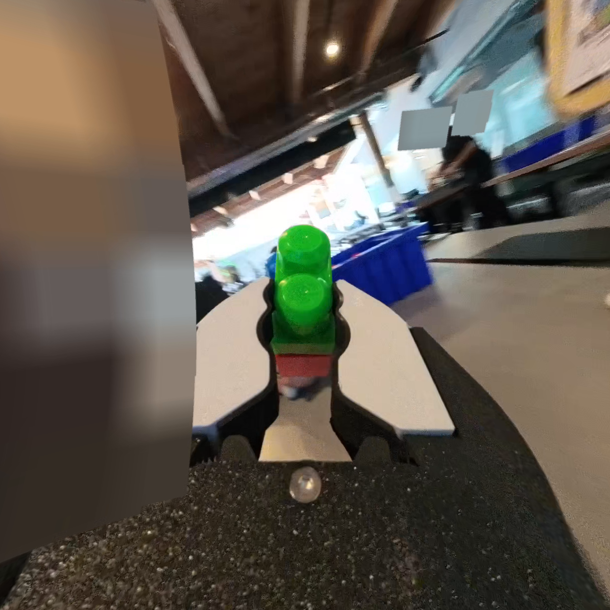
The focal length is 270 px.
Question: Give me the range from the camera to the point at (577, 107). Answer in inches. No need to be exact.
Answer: around 10 in

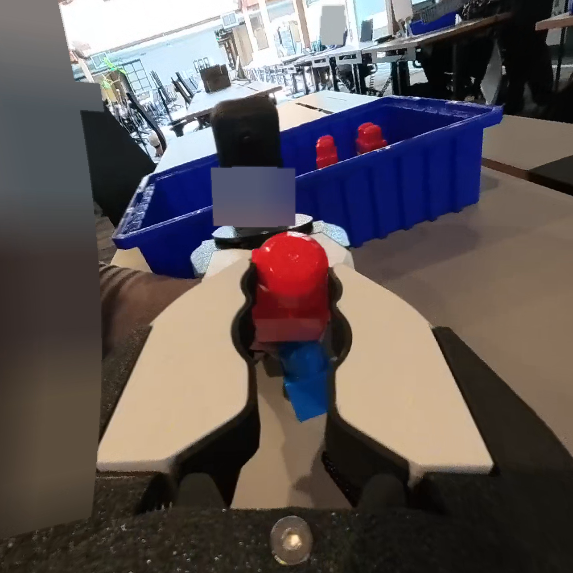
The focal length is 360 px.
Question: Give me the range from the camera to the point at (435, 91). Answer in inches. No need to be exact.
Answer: around 133 in

